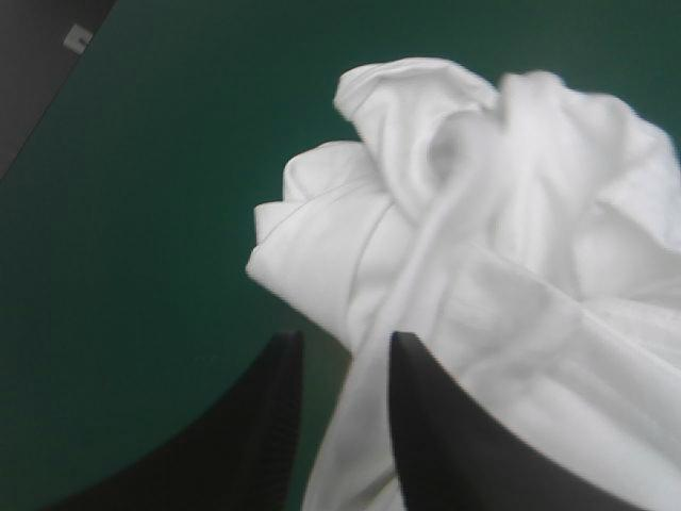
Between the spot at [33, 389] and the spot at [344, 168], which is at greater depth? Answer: the spot at [33, 389]
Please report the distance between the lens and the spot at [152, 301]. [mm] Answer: 357 mm
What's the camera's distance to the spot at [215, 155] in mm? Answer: 367 mm
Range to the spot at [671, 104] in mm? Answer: 223 mm
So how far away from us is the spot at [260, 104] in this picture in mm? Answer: 359 mm
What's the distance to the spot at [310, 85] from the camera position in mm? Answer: 340 mm
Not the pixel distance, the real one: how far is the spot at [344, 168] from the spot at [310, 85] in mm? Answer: 91 mm
